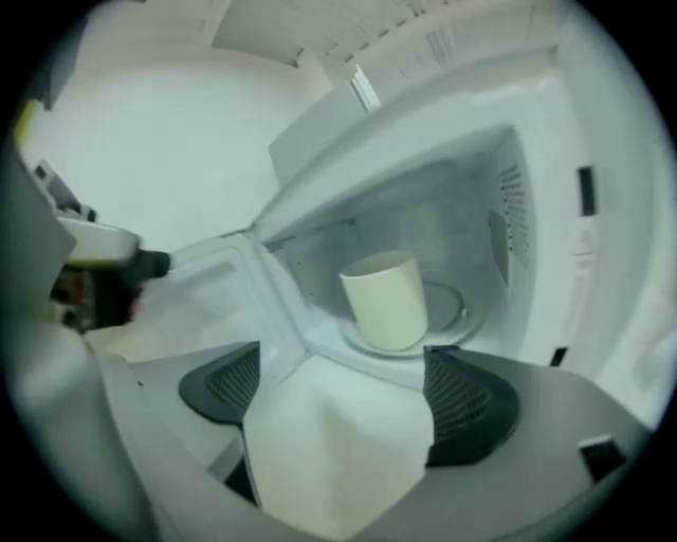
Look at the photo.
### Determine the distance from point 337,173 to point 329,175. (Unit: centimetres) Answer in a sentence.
From point 337,173 to point 329,175 it is 0.8 centimeters.

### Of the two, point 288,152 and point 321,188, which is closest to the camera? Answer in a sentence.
In this photo, of point 288,152 and point 321,188, the one closer to the camera is point 321,188.

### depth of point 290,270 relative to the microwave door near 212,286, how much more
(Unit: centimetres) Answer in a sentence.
Subtracting the depth of the microwave door near 212,286 from that of point 290,270 gives 7.8 centimeters.

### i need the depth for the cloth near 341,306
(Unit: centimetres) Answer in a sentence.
I can't see the cloth here.

